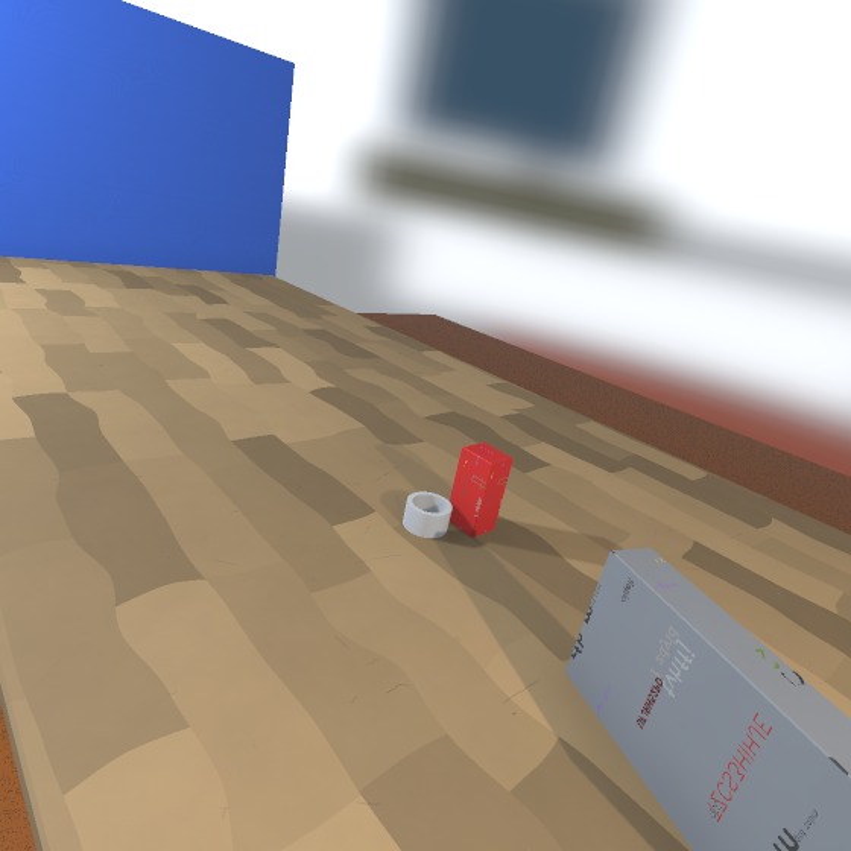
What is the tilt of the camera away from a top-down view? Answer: About 69°.
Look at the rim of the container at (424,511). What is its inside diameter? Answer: About 0.031m.
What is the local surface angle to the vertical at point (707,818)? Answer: About 0°.
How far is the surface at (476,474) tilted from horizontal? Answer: About 90°.
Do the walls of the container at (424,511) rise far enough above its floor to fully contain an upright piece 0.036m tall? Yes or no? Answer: No.
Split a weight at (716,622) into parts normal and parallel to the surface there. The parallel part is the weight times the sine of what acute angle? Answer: About 0°.
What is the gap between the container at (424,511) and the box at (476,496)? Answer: About 0.005m.
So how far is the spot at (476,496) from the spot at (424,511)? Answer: About 0.047m.
